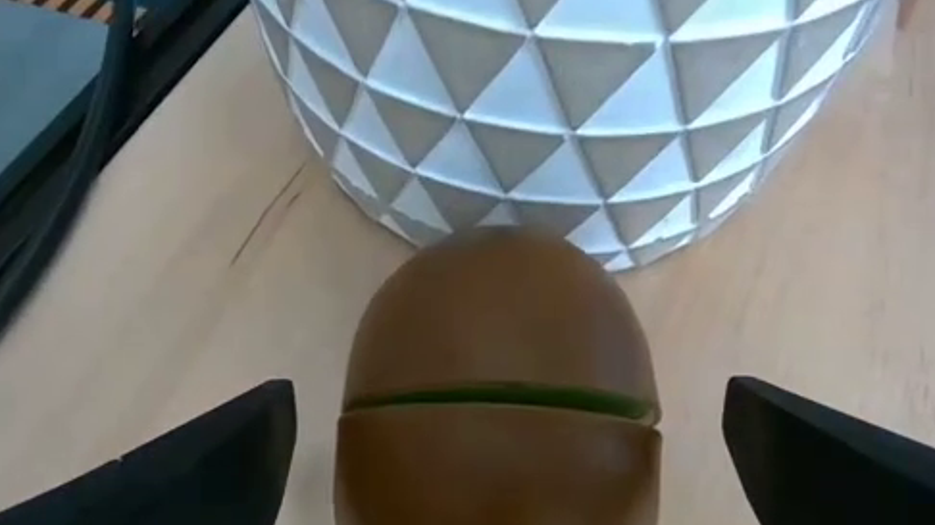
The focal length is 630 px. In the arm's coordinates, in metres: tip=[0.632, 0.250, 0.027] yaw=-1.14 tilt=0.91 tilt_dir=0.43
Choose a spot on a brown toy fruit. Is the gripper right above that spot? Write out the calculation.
Brown toy fruit: at (495, 422)
Spot straight below the gripper: (520, 408)
Gap right in the image ≈ -0.006 m
Gap up in the image ≈ -0.011 m
Image right, in the arm's axes = (cos(yaw), sin(yaw)) = (cos(-1.14), sin(-1.14)) = (0.418, -0.909)
Image up, in the arm's axes = (-sin(yaw), cos(yaw)) = (0.909, 0.418)
Move = gap right · image right + gap up · image up = -0.006 · (0.418, -0.909) + (-0.011) · (0.909, 0.418) = (-0.013, 0.001) m
Target = tip + move = (0.632, 0.250) + (-0.013, 0.001) = (0.619, 0.251) m
Distance to move = √((-0.013)² + 0.001²) = 0.013 m
Lined up (within 0.02 m)? 0.013 < 0.02, so yes
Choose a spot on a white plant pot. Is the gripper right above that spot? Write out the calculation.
White plant pot: at (572, 85)
Spot straight below the gripper: (520, 408)
Gap right in the image ≈ 0.005 m
Gap up in the image ≈ 0.032 m
Image right, in the arm's axes = (cos(yaw), sin(yaw)) = (cos(-1.14), sin(-1.14)) = (0.418, -0.909)
Image up, in the arm's axes = (-sin(yaw), cos(yaw)) = (0.909, 0.418)
Move = gap right · image right + gap up · image up = 0.005 · (0.418, -0.909) + 0.032 · (0.909, 0.418) = (0.031, 0.009) m
Target = tip + move = (0.632, 0.250) + (0.031, 0.009) = (0.663, 0.259) m
Distance to move = √(0.031² + 0.009²) = 0.032 m
Lined up (within 0.02 m)? 0.032 ≥ 0.02, so no
